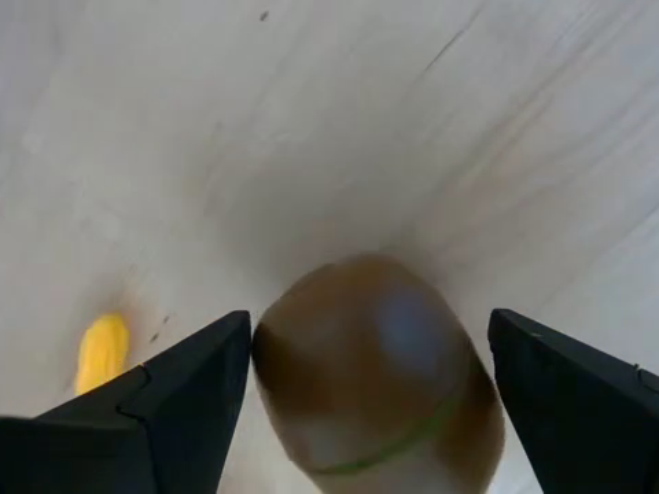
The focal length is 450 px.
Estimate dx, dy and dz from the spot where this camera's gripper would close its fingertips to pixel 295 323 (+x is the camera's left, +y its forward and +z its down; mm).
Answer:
(14, -11, -3)

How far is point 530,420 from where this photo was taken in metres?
0.080

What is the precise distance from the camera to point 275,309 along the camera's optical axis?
0.345 feet

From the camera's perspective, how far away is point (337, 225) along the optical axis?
5.25 inches

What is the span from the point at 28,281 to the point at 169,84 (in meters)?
0.086

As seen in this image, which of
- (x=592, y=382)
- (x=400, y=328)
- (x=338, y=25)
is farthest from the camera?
(x=338, y=25)

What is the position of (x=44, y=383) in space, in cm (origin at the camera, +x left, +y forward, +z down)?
(10.7, 16.1, 5.1)

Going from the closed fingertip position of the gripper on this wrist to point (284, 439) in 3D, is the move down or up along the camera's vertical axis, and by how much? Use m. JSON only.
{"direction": "down", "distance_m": 0.025}

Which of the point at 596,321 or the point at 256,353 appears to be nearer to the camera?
the point at 256,353

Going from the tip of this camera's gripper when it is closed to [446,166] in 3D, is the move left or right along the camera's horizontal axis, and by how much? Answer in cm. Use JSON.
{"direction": "right", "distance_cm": 2.6}

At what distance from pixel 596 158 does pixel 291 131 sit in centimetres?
8.4

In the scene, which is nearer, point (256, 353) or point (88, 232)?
point (256, 353)

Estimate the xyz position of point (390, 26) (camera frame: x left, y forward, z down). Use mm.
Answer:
(-16, 117, -58)

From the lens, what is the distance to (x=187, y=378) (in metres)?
0.070

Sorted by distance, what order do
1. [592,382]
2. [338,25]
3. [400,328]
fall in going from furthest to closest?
[338,25], [400,328], [592,382]

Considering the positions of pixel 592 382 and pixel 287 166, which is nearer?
pixel 592 382

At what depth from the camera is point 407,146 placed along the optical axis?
4.94 inches

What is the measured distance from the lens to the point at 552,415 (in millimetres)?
77

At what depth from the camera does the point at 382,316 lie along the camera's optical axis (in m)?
0.094

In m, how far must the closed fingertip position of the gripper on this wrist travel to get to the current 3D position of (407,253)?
0.033

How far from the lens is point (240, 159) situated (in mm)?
131

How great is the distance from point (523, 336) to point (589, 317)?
0.215 feet

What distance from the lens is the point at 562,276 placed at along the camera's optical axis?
5.18 inches

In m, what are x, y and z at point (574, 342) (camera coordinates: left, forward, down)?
(-0.045, 0.083, 0.018)

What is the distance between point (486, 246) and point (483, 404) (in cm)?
4.7

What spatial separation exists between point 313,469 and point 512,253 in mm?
81
